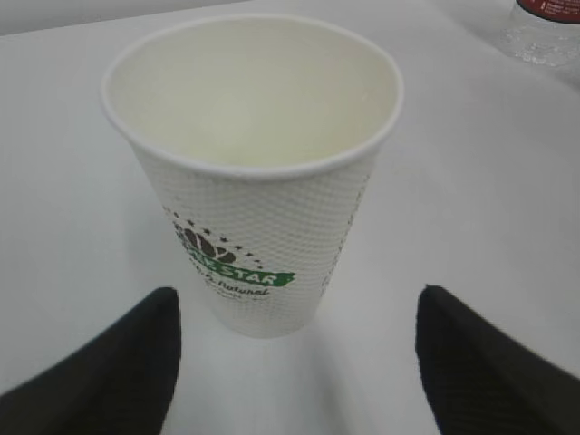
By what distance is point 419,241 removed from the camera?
0.24 metres

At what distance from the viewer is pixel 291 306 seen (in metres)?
0.18

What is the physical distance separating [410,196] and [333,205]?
0.15 m

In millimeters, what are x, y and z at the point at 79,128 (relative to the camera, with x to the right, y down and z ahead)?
(-145, -51, 308)

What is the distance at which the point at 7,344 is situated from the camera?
0.20 meters

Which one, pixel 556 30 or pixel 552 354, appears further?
pixel 556 30

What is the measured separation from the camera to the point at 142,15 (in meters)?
0.42

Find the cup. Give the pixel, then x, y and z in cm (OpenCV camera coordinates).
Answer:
(253, 171), at (-0.9, -0.8, 10.9)

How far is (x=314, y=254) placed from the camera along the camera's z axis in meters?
0.15

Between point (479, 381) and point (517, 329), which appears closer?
point (479, 381)

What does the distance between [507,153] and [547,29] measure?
0.407ft

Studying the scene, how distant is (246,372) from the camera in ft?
0.64

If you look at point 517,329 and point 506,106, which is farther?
point 506,106

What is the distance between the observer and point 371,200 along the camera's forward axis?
0.26m

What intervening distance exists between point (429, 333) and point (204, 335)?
0.12 metres

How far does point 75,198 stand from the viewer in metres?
0.26

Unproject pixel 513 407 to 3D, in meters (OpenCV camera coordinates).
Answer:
(0.036, 0.033, 0.072)

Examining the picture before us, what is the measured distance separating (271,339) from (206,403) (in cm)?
3.8
